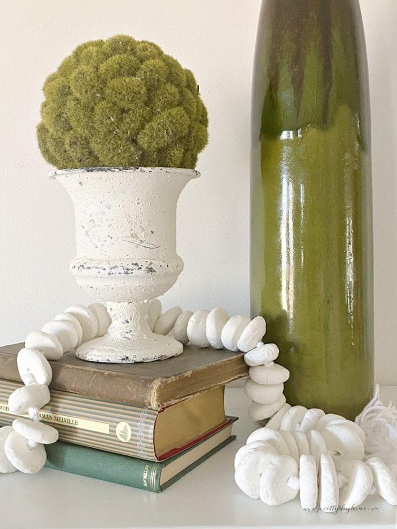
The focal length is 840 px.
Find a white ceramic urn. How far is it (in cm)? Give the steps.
Position in the image: (127, 252)
Endpoints: (122, 167), (129, 361)
Apparent size = sqrt((129 - 122)^2 + (361 - 167)^2) = 194 px
Real size: about 15.4 cm
Depth = focal length * real size / apparent size = 840 * 15.4 / 194 = 66.7 cm
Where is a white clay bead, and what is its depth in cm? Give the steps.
Position in the image: (328, 484)
Endpoints: (325, 453), (330, 512)
Apparent size = sqrt((330 - 325)^2 + (512 - 453)^2) = 59 px
Real size: about 4.0 cm
Depth = focal length * real size / apparent size = 840 * 4.0 / 59 = 56.9 cm
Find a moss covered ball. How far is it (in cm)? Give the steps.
Position in the image: (122, 108)
Endpoints: (42, 105), (205, 111)
Apparent size = sqrt((205 - 42)^2 + (111 - 105)^2) = 163 px
Real size: about 12.4 cm
Depth = focal length * real size / apparent size = 840 * 12.4 / 163 = 63.9 cm
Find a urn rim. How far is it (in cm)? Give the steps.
Position in the image: (125, 170)
Endpoints: (47, 174), (197, 170)
Apparent size = sqrt((197 - 47)^2 + (174 - 170)^2) = 150 px
Real size: about 11.5 cm
Depth = focal length * real size / apparent size = 840 * 11.5 / 150 = 64.4 cm
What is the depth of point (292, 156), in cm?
70.9
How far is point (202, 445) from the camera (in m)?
0.664
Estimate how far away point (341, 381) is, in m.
0.706
